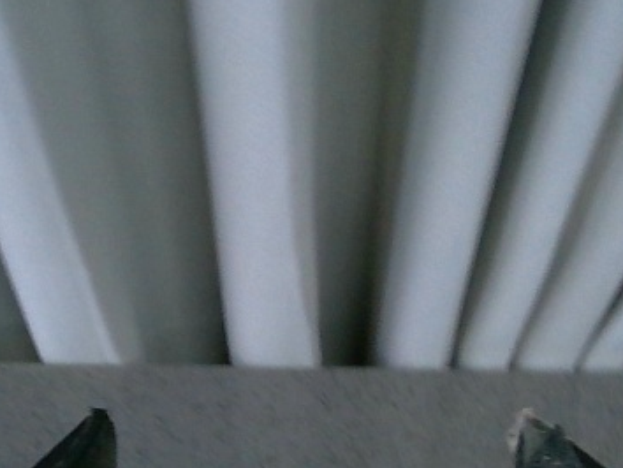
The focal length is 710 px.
Along the viewing direction, how far away is point (270, 95) in meters?
Answer: Its depth is about 0.333 m.
Please identify which of point (30, 50) and point (94, 252) is nearest the camera.
Answer: Point (30, 50) sits closer.
Between point (16, 273) and point (467, 51), how far is it in meters?
Answer: I'd say 0.277 m.
Depth to point (456, 160), please. Give it in meters.
Answer: Approximately 0.357 m.
Tell me the distance from the camera to point (534, 141). Give it in meters.
Answer: About 0.356 m.
Okay, point (16, 273) versus point (467, 51): which one's closer to the camera?
Answer: The closer one is point (467, 51).
